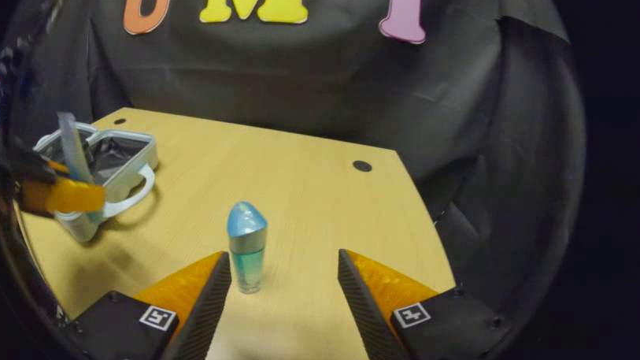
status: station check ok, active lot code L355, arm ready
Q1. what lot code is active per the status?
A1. The active lot code is L355.

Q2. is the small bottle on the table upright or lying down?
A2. Upright

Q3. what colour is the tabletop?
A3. Light tan, wood-like

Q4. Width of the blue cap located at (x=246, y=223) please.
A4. about 3.7 cm

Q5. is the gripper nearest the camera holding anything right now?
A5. No, its jaws are open and empty.

